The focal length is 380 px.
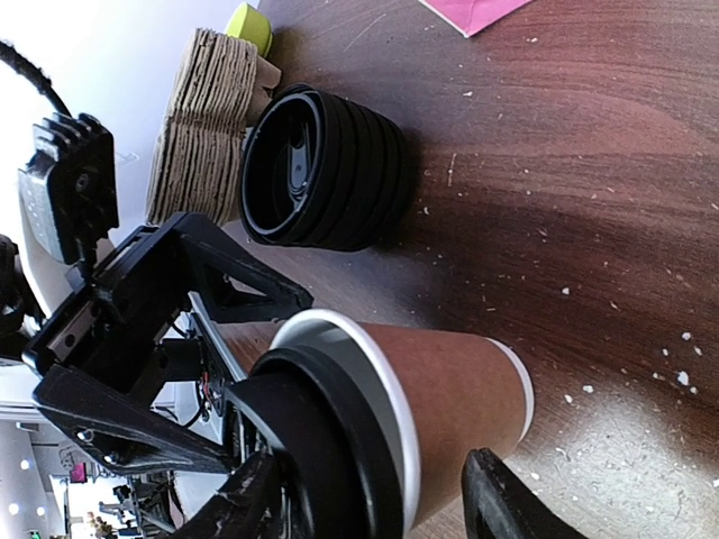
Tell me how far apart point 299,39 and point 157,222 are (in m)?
0.247

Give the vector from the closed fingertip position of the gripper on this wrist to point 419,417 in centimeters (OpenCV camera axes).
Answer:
(1.3, -1.5, 0.3)

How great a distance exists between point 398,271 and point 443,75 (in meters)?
0.120

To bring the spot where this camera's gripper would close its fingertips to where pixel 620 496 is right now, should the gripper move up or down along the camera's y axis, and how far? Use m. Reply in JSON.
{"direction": "down", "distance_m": 0.038}

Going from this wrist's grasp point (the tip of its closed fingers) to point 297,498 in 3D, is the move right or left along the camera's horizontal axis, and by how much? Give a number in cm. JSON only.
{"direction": "left", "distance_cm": 1.9}

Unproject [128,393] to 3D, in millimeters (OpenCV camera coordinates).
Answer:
(-116, 62, 156)

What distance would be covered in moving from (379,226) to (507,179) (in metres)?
0.074

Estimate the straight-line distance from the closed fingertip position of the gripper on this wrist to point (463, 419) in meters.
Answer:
0.033

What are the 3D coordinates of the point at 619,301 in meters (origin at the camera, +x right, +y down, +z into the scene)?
(0.098, 0.013, 0.125)

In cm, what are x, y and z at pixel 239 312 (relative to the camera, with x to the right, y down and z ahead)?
(-6.9, 2.5, 20.3)

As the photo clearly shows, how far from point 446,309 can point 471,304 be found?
0.016 metres

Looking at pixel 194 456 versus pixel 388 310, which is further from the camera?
pixel 388 310

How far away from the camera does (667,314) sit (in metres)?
0.109

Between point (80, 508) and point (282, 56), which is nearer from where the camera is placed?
point (282, 56)

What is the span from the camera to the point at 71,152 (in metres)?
0.100

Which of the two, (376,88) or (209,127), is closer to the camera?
(376,88)

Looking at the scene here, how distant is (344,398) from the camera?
0.093m

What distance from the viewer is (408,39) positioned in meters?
0.229

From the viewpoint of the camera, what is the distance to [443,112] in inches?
8.00

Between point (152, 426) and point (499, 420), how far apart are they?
4.84 inches

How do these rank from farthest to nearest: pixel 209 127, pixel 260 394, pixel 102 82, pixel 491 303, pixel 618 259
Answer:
1. pixel 102 82
2. pixel 209 127
3. pixel 491 303
4. pixel 618 259
5. pixel 260 394

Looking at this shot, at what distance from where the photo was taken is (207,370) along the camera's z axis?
0.477 m

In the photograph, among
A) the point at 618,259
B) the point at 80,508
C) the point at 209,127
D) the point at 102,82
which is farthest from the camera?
the point at 80,508

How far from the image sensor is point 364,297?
247 mm

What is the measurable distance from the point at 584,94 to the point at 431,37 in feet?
0.382

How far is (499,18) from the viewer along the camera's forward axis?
0.557 ft

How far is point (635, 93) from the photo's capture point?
0.389 ft
